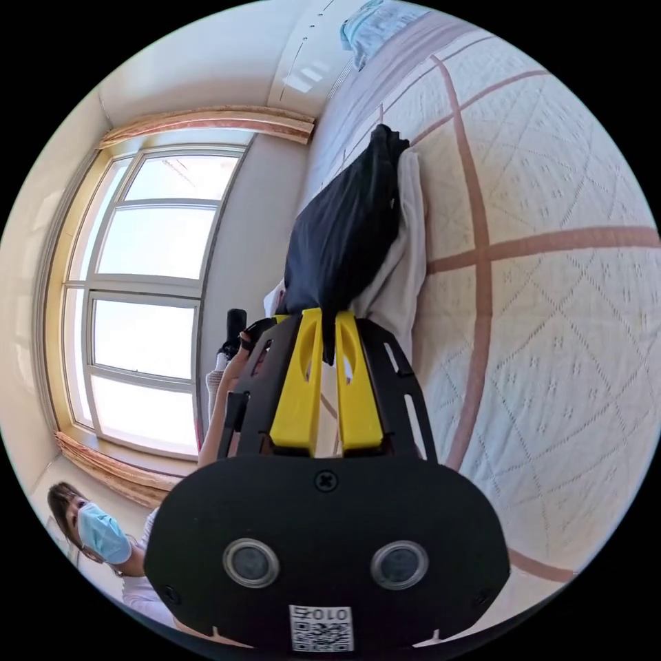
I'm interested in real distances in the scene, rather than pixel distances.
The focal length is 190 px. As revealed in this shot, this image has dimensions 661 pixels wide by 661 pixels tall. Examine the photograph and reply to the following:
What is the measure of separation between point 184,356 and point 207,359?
22.1cm

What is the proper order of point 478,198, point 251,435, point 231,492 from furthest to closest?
point 478,198, point 251,435, point 231,492

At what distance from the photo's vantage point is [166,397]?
1190mm

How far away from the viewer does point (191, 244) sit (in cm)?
113.2

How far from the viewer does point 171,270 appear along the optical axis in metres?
1.094

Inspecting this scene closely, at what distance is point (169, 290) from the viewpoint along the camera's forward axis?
1091 mm

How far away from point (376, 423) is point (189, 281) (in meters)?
1.551

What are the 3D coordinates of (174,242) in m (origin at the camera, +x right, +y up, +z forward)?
(-1.199, 0.721, 1.079)

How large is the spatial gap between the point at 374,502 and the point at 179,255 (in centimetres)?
170.1

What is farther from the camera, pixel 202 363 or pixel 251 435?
pixel 202 363

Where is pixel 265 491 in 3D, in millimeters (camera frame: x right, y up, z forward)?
(-18, -42, 41)

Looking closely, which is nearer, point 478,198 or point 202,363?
point 478,198

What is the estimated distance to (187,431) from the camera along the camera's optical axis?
1.292 metres

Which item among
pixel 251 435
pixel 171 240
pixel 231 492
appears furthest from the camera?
pixel 171 240

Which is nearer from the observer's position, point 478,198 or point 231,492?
point 231,492

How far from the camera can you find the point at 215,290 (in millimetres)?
1187

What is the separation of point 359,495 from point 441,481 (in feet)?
0.083

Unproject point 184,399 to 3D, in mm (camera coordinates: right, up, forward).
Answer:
(-1196, -500, 1254)

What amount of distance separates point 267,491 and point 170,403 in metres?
1.827

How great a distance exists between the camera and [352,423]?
6.5 cm

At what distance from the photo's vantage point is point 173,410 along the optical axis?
1231 millimetres

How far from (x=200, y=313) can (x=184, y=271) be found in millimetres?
356

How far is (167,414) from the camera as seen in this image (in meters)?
1.210
